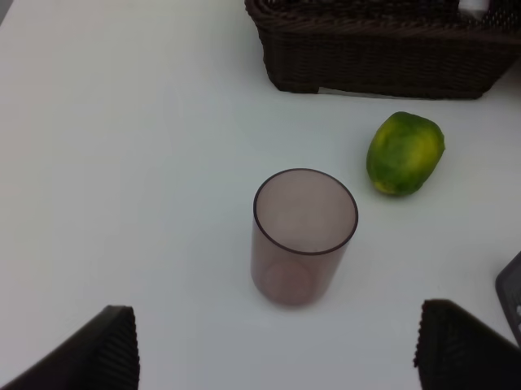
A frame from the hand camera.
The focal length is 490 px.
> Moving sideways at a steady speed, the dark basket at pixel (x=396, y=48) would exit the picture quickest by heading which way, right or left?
Right
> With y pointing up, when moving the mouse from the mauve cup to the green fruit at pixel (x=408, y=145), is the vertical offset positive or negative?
Positive
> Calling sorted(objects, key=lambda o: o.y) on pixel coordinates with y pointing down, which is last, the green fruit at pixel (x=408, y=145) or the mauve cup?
The mauve cup
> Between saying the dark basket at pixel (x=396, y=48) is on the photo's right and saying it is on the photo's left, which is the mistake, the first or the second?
The second
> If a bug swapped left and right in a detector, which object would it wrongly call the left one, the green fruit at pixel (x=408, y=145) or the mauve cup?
The green fruit
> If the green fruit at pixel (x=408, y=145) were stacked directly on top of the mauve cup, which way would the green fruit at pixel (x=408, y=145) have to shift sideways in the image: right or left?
Left
